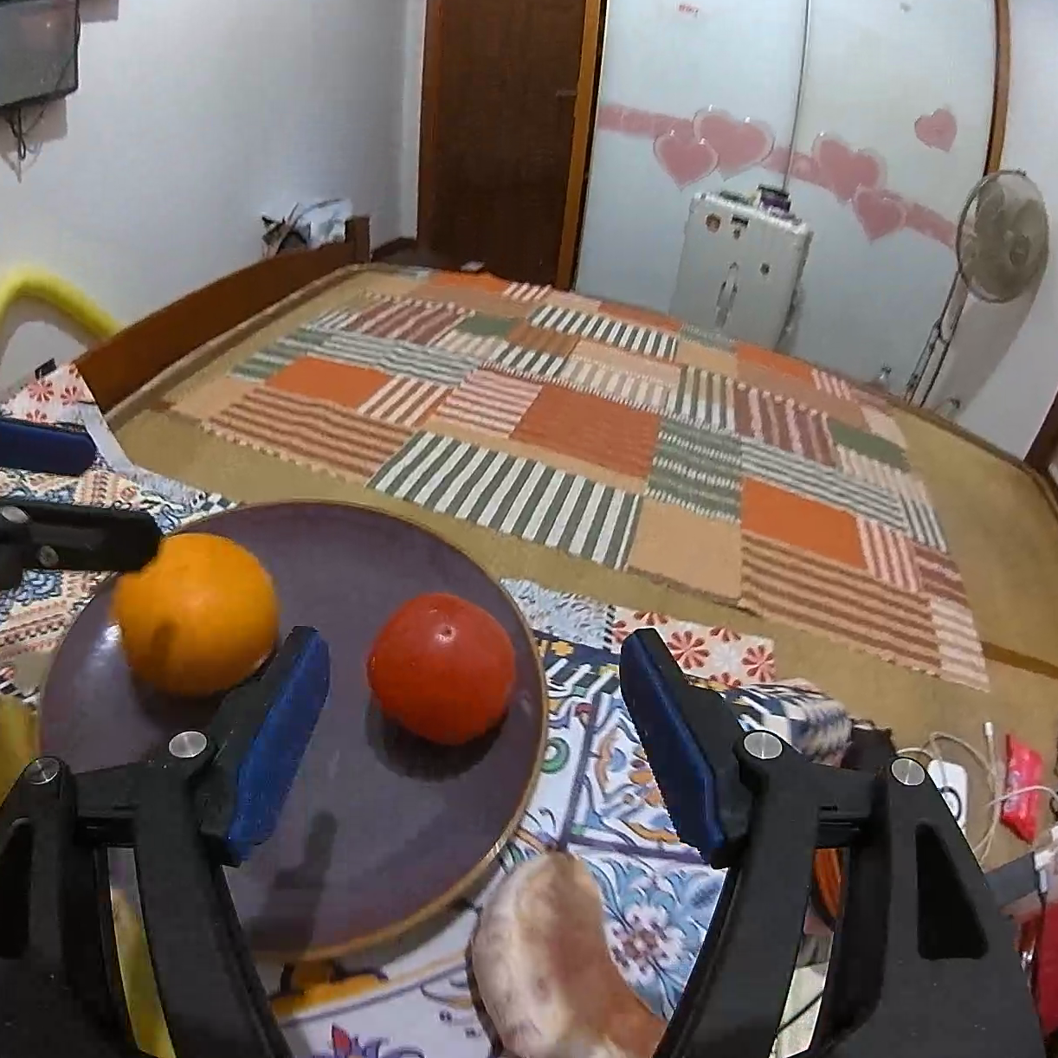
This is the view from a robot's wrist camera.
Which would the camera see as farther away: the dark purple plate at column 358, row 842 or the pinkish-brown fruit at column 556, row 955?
dark purple plate

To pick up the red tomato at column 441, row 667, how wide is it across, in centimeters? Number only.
4.7

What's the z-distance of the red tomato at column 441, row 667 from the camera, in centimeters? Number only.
15.4

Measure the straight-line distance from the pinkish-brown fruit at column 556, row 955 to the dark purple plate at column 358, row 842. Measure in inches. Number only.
2.8

